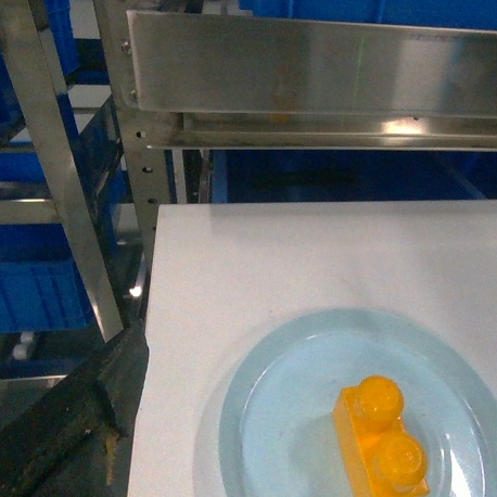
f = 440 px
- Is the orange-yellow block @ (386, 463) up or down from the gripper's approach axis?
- down
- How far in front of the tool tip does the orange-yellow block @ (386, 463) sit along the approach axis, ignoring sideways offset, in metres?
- roughly 0.055 m
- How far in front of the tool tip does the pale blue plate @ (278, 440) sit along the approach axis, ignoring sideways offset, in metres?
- roughly 0.097 m
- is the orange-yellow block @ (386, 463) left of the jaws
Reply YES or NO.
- NO
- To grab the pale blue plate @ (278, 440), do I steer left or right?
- left
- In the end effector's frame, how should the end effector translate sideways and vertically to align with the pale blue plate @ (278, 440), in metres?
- 0.012 m to the left, then 0.168 m down
